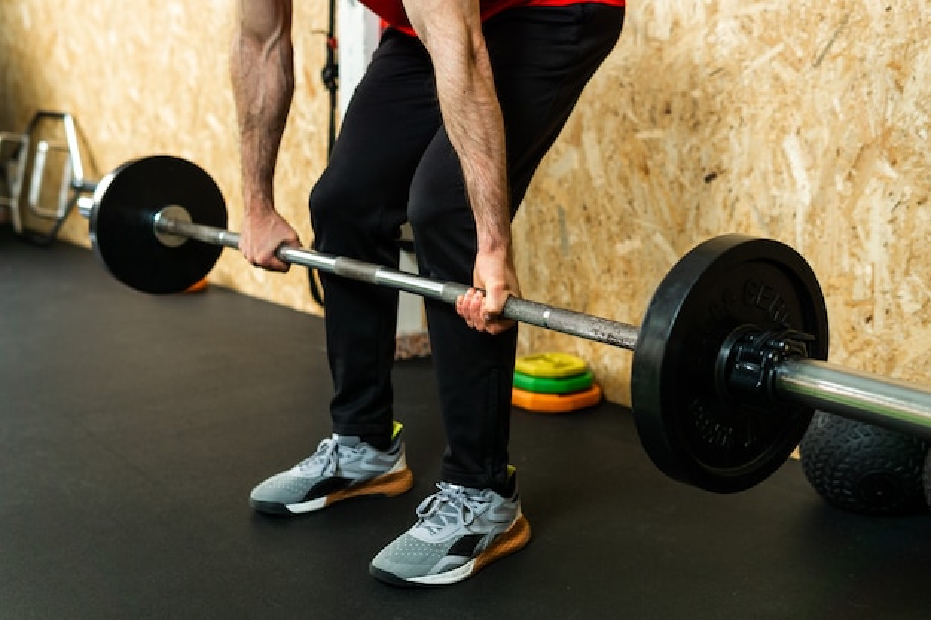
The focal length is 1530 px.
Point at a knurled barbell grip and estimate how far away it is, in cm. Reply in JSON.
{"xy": [418, 283], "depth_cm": 263.7}
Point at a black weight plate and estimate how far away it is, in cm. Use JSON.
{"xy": [693, 351], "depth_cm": 228.6}
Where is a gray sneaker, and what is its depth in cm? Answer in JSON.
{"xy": [336, 476], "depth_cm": 302.2}
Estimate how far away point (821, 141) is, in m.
3.198
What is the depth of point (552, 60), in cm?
267.9
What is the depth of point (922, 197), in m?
3.039
